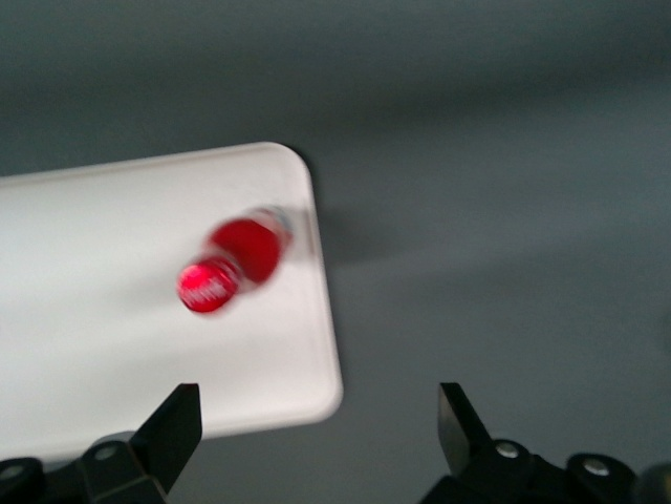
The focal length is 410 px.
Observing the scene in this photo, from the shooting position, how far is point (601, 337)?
405mm

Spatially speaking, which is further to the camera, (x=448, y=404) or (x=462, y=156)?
(x=462, y=156)

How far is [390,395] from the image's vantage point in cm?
40.4

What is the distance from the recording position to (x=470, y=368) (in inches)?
15.89

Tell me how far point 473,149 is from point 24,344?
17.77 inches

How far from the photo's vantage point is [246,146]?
35.3cm

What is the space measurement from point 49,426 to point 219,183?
0.956 ft

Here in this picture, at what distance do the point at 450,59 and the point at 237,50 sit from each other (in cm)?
18.4

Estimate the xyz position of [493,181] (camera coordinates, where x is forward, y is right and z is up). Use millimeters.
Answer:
(371, 141, 66)

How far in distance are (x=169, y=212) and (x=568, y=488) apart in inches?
13.75

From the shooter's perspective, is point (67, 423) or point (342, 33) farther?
point (67, 423)

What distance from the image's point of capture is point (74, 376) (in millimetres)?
381

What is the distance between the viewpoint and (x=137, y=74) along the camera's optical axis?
340mm

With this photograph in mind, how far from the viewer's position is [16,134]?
34.3cm

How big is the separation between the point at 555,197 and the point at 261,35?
0.990 ft

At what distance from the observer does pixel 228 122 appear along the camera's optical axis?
35.0cm

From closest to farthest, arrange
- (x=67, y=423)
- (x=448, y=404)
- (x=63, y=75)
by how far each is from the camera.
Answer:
(x=448, y=404) < (x=63, y=75) < (x=67, y=423)

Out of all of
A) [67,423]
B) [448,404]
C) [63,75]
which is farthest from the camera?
[67,423]

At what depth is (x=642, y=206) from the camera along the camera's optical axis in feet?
1.25

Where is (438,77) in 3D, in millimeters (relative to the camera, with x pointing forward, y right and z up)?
(353, 86, 154)

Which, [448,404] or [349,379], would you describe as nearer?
[448,404]

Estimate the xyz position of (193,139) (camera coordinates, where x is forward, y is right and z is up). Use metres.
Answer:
(0.351, -0.128, 0.099)

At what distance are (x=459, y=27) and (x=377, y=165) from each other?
13.6 cm
